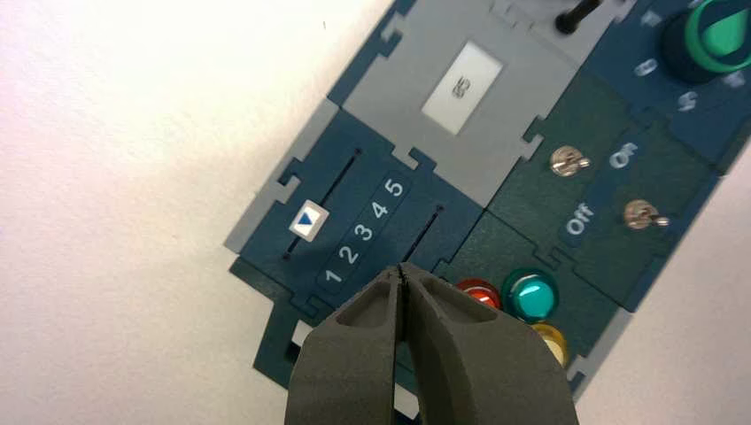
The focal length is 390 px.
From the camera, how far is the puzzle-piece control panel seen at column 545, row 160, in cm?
roughly 22.0cm
